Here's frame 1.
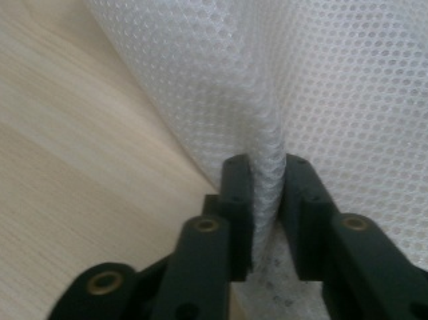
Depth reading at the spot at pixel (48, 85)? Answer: The camera is 14.4 cm from the spot at pixel (48, 85).
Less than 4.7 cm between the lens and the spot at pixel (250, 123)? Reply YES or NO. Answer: NO
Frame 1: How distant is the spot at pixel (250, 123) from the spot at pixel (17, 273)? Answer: Approximately 11.1 cm.
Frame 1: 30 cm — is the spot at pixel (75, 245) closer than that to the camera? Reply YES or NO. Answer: YES
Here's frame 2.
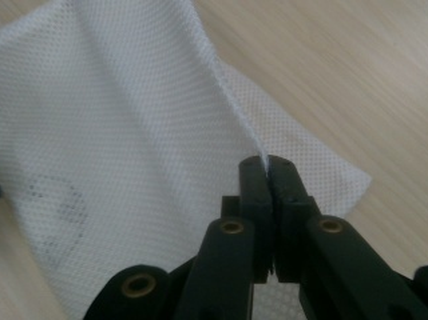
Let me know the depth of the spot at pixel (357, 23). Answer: The spot at pixel (357, 23) sits about 26.5 cm away.
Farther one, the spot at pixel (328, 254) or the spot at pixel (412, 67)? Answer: My answer is the spot at pixel (412, 67).
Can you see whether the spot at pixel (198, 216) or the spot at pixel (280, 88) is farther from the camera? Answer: My answer is the spot at pixel (280, 88).
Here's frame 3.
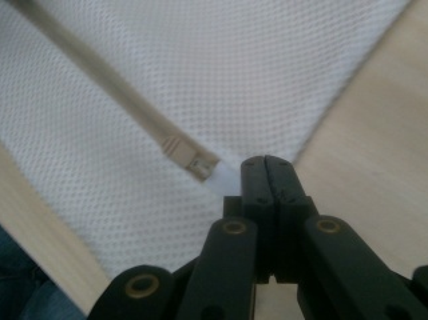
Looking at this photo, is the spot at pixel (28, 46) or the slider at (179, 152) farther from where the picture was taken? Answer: Farther: the spot at pixel (28, 46)
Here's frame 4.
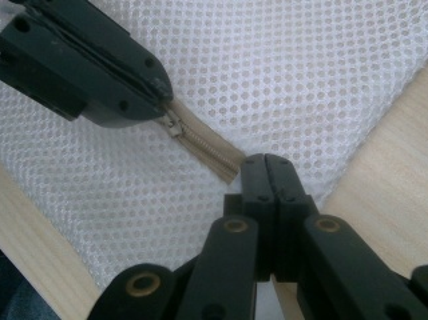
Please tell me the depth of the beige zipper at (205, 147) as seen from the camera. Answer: Somewhere near 11.8 cm.
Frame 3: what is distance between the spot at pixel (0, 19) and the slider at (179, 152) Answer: approx 16.5 cm
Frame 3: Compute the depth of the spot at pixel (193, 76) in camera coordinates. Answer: Depth: 17.1 cm.
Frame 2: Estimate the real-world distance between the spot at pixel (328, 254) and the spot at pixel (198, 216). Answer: Looks like 11.6 cm.
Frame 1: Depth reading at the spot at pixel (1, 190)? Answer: Its depth is about 13.3 cm.
